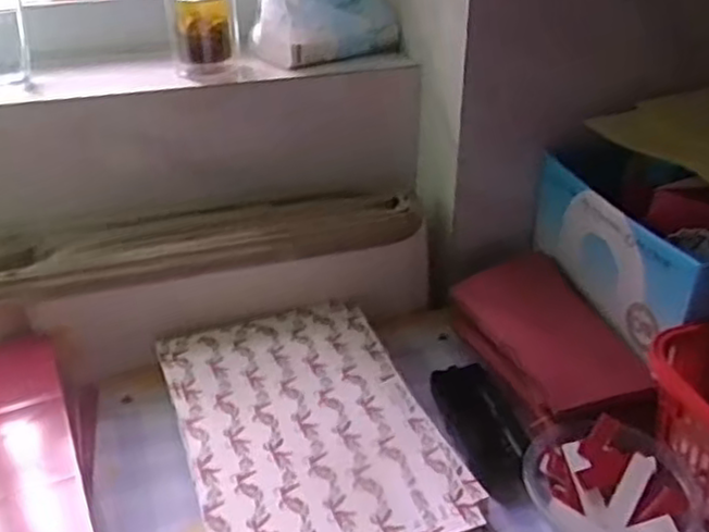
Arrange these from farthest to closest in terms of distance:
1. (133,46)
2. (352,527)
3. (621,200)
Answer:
(133,46) > (621,200) > (352,527)

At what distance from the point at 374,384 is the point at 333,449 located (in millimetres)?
77

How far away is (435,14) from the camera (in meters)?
0.683

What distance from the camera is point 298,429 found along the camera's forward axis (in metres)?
0.575

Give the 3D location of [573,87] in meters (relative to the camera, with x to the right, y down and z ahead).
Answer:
(0.210, -0.171, 0.715)

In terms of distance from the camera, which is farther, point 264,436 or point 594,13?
point 594,13

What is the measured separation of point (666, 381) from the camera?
1.714ft

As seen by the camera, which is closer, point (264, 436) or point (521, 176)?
point (264, 436)

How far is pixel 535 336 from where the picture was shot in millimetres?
630

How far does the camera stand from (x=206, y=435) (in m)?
0.566

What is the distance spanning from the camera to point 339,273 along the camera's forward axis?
715 millimetres

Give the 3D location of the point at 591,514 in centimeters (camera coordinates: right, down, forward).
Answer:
(16.1, 16.9, 52.3)

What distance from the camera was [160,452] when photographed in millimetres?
614

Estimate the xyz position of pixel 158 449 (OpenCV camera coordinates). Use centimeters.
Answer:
(-15.8, 14.7, 61.6)

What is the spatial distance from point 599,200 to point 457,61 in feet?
0.571

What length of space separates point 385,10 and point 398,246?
241 millimetres

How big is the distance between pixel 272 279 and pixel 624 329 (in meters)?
0.313

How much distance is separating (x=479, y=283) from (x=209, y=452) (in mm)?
287

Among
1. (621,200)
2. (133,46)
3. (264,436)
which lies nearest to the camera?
(264,436)

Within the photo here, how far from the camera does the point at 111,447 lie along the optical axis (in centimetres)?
61.5

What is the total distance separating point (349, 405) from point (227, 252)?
0.195 m

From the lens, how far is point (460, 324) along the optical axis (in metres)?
0.703

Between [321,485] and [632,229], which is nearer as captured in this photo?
[321,485]
